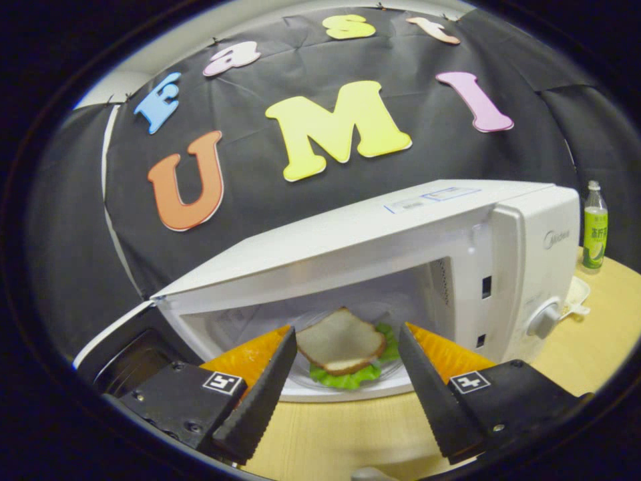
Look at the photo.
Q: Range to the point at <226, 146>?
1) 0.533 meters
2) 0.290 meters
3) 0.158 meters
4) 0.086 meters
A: 1)
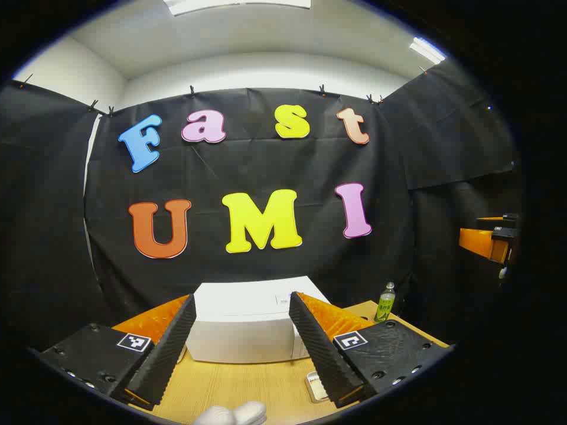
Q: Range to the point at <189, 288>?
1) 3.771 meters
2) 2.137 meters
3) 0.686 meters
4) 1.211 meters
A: 3)
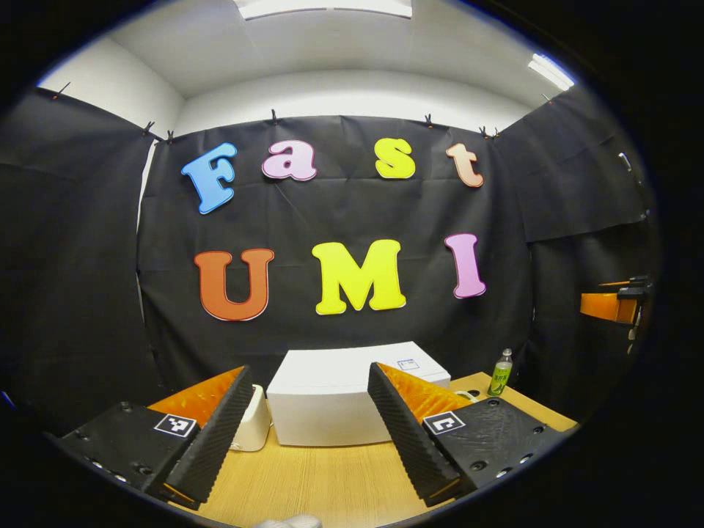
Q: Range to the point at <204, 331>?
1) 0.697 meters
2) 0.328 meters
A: 1)
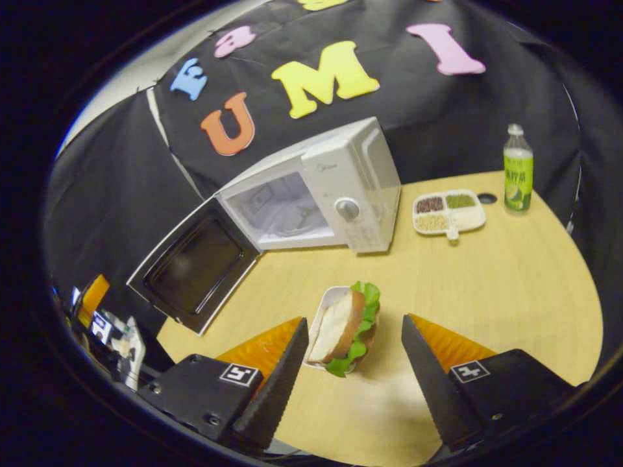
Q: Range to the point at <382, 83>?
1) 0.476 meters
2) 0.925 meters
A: 1)
